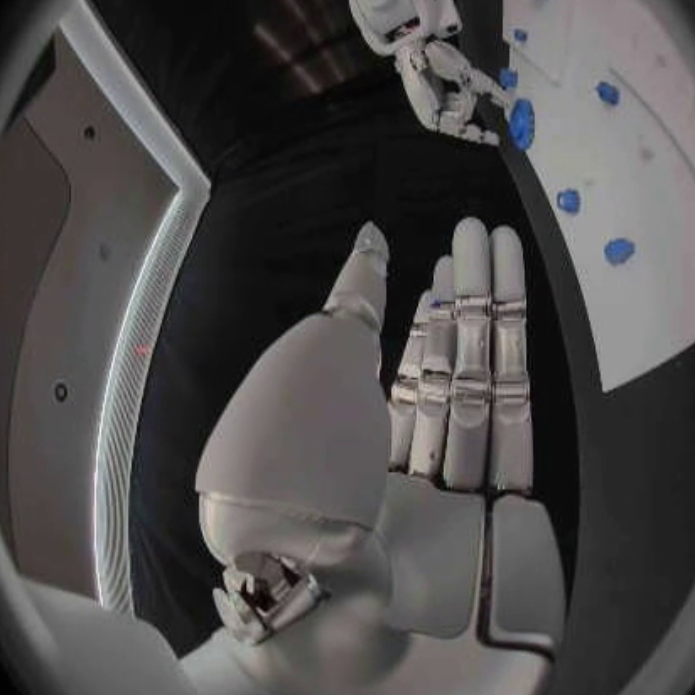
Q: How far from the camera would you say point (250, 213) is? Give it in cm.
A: 116.6 cm
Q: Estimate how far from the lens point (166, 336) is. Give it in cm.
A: 108.8 cm
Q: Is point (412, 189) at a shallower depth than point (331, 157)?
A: yes
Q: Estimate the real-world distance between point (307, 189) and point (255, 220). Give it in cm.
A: 31.4 cm
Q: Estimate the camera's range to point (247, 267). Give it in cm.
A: 100.8 cm
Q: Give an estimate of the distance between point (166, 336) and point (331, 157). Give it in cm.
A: 122.5 cm
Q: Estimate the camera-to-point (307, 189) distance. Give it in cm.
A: 106.1 cm
